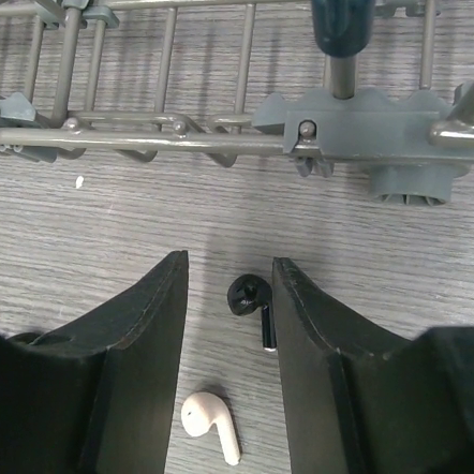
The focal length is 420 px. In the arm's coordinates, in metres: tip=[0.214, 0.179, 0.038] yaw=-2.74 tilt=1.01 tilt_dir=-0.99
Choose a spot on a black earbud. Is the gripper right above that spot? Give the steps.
Black earbud: pixel (250, 292)
Where the gripper would land: (247, 266)
Error right in the picture ≈ 0.005 m
Error up in the picture ≈ -0.010 m
Picture right, in the arm's axes = (cos(yaw), sin(yaw)) = (cos(-2.74), sin(-2.74)) = (-0.920, -0.391)
Picture up, in the arm's axes = (-sin(yaw), cos(yaw)) = (0.391, -0.920)
Move = error right · picture right + error up · picture up = 0.005 · (-0.920, -0.391) + (-0.010) · (0.391, -0.920) = (-0.009, 0.007) m
Goal = tip + move = (0.214, 0.179) + (-0.009, 0.007) = (0.205, 0.186) m
Length of the move = √((-0.009)² + 0.007²) = 0.011 m
Lined up (within 0.02 m)? 0.011 < 0.02, so yes
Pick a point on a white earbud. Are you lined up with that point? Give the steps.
White earbud: pixel (205, 410)
Where the gripper would land: (247, 266)
Error right in the picture ≈ -0.014 m
Error up in the picture ≈ -0.056 m
Picture right, in the arm's axes = (cos(yaw), sin(yaw)) = (cos(-2.74), sin(-2.74)) = (-0.920, -0.391)
Picture up, in the arm's axes = (-sin(yaw), cos(yaw)) = (0.391, -0.920)
Move = error right · picture right + error up · picture up = -0.014 · (-0.920, -0.391) + (-0.056) · (0.391, -0.920) = (-0.009, 0.057) m
Goal = tip + move = (0.214, 0.179) + (-0.009, 0.057) = (0.205, 0.236) m
Length of the move = √((-0.009)² + 0.057²) = 0.058 m
Lined up (within 0.02 m)? 0.058 ≥ 0.02, so no
